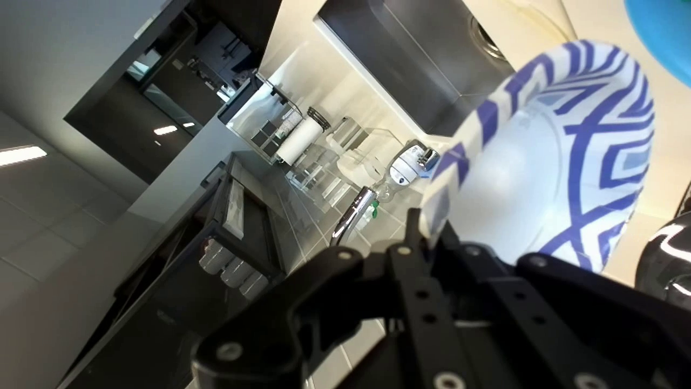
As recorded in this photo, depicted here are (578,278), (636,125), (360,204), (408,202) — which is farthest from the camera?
(408,202)

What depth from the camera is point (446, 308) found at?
0.304 ft

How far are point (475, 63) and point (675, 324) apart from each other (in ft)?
3.127

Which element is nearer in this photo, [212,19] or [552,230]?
[552,230]

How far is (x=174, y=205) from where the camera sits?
3600mm

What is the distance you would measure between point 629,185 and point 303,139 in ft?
7.789

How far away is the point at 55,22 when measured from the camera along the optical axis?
3.605m

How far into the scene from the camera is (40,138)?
3754mm

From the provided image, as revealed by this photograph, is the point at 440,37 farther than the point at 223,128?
No

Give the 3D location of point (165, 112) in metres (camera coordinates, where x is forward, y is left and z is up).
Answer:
(4.700, 2.167, 0.988)

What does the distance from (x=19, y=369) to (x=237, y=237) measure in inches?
52.47

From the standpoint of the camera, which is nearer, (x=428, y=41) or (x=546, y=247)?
(x=546, y=247)

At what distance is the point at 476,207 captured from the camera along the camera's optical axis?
18.9 centimetres

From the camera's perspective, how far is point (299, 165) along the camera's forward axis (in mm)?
2662

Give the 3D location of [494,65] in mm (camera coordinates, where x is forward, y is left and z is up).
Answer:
(904, -334, 297)

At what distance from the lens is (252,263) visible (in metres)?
1.506

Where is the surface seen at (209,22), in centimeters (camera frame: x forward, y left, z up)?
(542.0, 189.4, 236.5)

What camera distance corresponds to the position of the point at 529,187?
19.0 cm

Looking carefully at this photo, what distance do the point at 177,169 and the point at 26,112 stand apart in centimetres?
157.8

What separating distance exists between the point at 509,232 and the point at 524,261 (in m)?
0.080

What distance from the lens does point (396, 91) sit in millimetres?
1066

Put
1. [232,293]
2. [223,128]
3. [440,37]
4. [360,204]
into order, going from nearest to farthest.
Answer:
[360,204] < [440,37] < [232,293] < [223,128]

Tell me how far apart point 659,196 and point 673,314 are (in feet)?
1.634
